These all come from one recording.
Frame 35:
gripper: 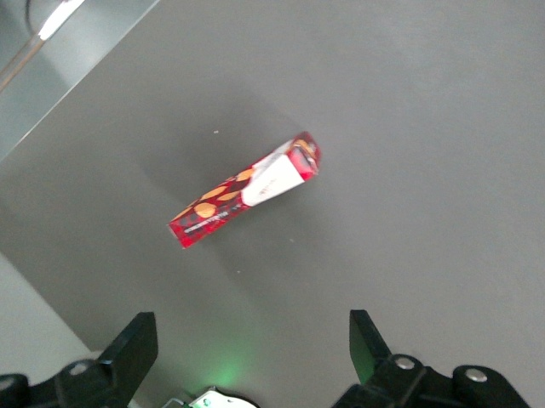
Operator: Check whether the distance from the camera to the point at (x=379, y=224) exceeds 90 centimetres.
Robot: No.
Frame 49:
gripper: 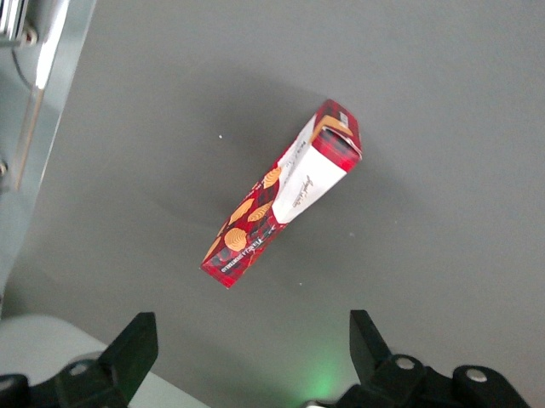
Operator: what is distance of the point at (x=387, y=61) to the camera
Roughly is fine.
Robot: The point at (x=387, y=61) lies at roughly 32 centimetres from the camera.
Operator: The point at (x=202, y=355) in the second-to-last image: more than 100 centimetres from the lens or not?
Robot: No.
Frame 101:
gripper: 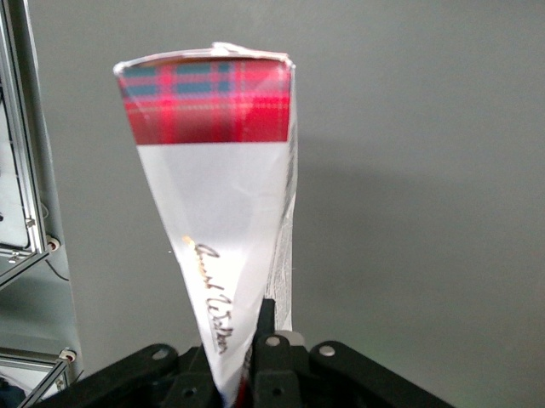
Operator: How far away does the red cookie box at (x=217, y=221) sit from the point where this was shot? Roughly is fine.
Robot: From the look of it, the red cookie box at (x=217, y=221) is 9 centimetres from the camera.
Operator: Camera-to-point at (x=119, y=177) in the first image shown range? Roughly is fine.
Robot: Seen from the camera, the point at (x=119, y=177) in the first image shown lies at a depth of 55 centimetres.
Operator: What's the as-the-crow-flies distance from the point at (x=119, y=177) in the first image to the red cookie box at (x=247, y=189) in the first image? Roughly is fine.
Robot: The point at (x=119, y=177) in the first image and the red cookie box at (x=247, y=189) in the first image are 27 centimetres apart.
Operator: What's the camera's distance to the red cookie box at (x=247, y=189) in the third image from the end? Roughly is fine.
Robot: The image puts the red cookie box at (x=247, y=189) in the third image from the end at a depth of 40 centimetres.
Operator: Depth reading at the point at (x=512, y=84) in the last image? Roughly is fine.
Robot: Looking through the camera, the point at (x=512, y=84) in the last image is about 41 centimetres away.
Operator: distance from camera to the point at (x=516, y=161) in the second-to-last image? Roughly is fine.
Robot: Seen from the camera, the point at (x=516, y=161) in the second-to-last image lies at a depth of 35 centimetres.
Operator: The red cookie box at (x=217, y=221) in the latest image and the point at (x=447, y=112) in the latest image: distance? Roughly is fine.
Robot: The straight-line distance between the red cookie box at (x=217, y=221) in the latest image and the point at (x=447, y=112) in the latest image is 44 centimetres.
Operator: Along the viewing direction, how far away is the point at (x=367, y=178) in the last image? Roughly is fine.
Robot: The depth of the point at (x=367, y=178) in the last image is 47 centimetres.
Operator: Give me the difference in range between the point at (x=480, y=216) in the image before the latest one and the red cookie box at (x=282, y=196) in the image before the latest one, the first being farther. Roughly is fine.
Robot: The extra depth of the point at (x=480, y=216) in the image before the latest one over the red cookie box at (x=282, y=196) in the image before the latest one is 8 centimetres.
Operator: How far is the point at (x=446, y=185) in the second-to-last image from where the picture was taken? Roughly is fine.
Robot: The point at (x=446, y=185) in the second-to-last image lies at roughly 37 centimetres from the camera.
